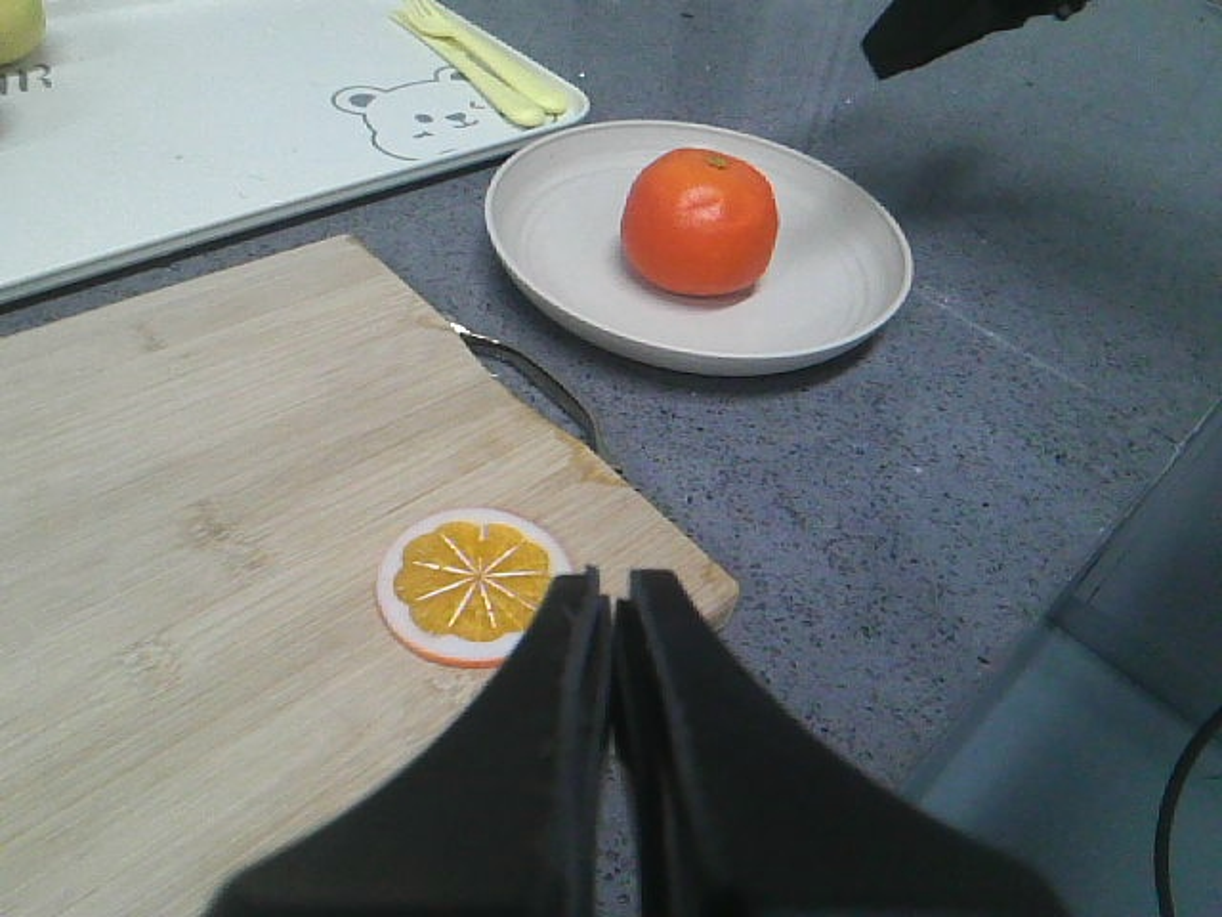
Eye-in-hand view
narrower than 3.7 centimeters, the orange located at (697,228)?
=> No
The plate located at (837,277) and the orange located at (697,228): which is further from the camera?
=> The plate is further.
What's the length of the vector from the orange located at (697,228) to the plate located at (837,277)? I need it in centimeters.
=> About 9.9 centimeters apart.
